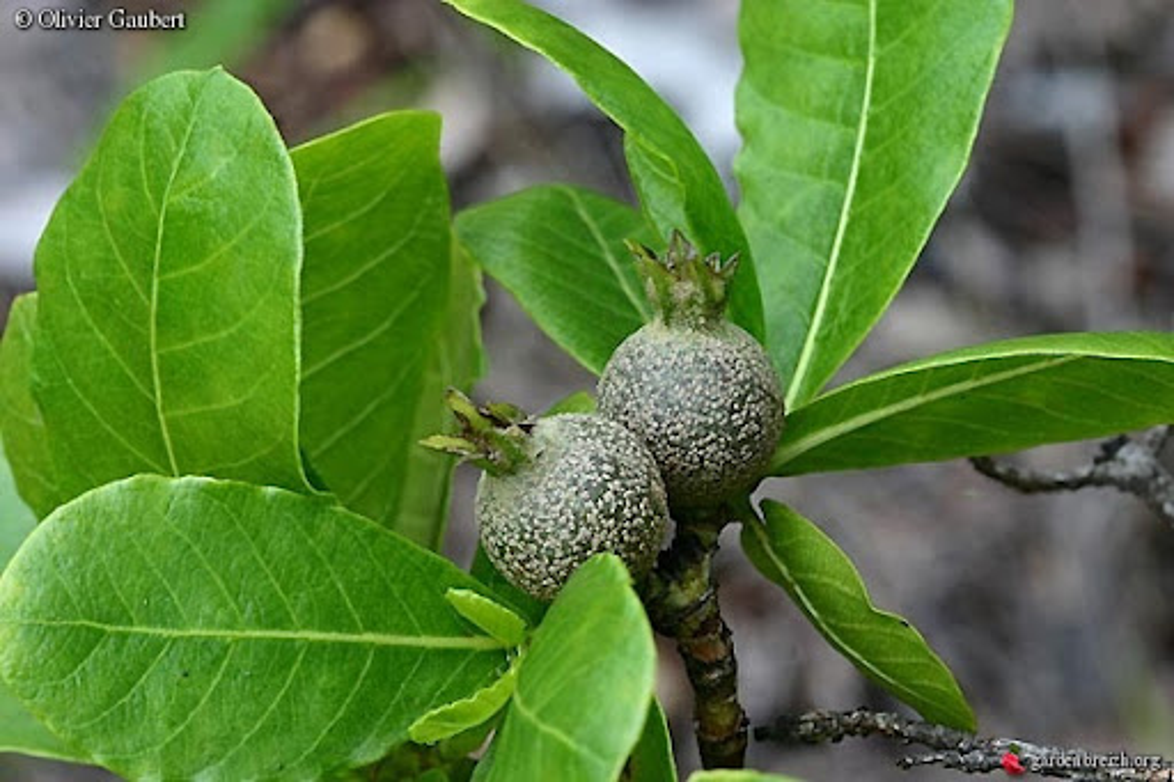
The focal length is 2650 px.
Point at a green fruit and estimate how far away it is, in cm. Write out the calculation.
Pixel: (695, 384)
Edge pixels: (675, 235), (718, 503)
Size in pixels = √((718 − 675)² + (503 − 235)²) = 271 px
Physical size ≈ 3.7 cm
Distance = focal length × physical size ÷ size in pixels = 2650 × 3.7 ÷ 271 = 36.2 cm
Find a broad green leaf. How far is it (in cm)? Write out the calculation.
Pixel: (175, 296)
Edge pixels: (157, 471), (193, 76)
Size in pixels = √((193 − 157)² + (471 − 76)²) = 397 px
Physical size ≈ 5.4 cm
Distance = focal length × physical size ÷ size in pixels = 2650 × 5.4 ÷ 397 = 36.0 cm
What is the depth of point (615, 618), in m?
0.304
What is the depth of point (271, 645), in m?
0.350
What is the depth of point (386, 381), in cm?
40.9
